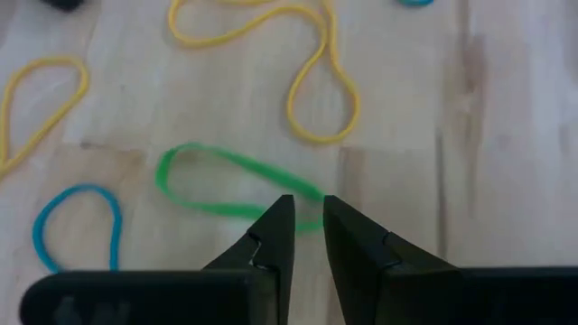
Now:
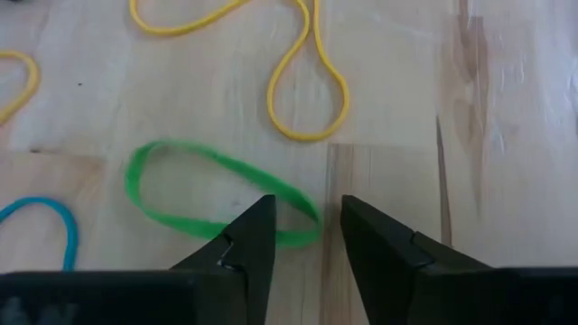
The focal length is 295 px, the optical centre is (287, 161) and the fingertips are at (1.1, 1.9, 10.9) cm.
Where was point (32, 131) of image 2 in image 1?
[83, 126]
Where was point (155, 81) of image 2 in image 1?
[189, 87]
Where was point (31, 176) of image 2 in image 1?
[81, 167]
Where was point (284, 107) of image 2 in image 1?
[302, 113]
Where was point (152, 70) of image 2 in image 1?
[186, 77]
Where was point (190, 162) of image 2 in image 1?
[213, 162]
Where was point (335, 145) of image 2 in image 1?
[346, 149]
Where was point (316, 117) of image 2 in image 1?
[330, 122]
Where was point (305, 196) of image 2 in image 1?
[319, 191]
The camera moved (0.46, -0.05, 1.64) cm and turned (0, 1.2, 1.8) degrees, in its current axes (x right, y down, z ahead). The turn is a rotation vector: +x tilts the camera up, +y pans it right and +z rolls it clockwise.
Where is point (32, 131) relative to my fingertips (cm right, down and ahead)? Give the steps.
Same point in image 1: (83, 126)
Lens distortion: small
Corrected for the turn = (83, 126) rotated by (0, -1.2, -1.8) degrees = (73, 132)
Parallax in x = 73 - 32 = 41 px
Pixels from centre = 73 - 287 = -214 px
Depth = (focal length * move right - pixels from centre * move ahead) / parallax = (295 * 0.46 - (-214) * 1.64) / 41 = (135.7 - (-350.96)) / 41 = 486.66 / 41 = 11.9 cm
Right of the camera ≈ -10.5 cm
Down from the camera ≈ -1.2 cm
From the fingertips = (right, down, depth) - fingertips = (-10.5, -1.2, 11.9) - (1.1, 1.9, 10.9) = (-11.6, -3.1, 1.0) cm
Between the fingers? no
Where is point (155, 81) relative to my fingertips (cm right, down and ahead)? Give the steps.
Same point in image 1: (189, 87)
Lens distortion: small
Corrected for the turn = (189, 87) rotated by (0, -1.2, -1.8) degrees = (180, 90)
Parallax in x = 180 - 155 = 25 px
Pixels from centre = 180 - 287 = -107 px
Depth = (focal length * move right - pixels from centre * move ahead) / parallax = (295 * 0.46 - (-107) * 1.64) / 25 = (135.7 - (-175.48)) / 25 = 311.18 / 25 = 12.4 cm
Right of the camera = (x - centre x) * depth / focal length = (155 - 287) * 12.4 / 295 = -5.5 cm
Down from the camera = (y - centre y) * depth / focal length = (81 - 161) * 12.4 / 295 = -3.4 cm
From the fingertips = (right, down, depth) - fingertips = (-5.5, -3.4, 12.4) - (1.1, 1.9, 10.9) = (-6.6, -5.3, 1.5) cm
Between the fingers? no
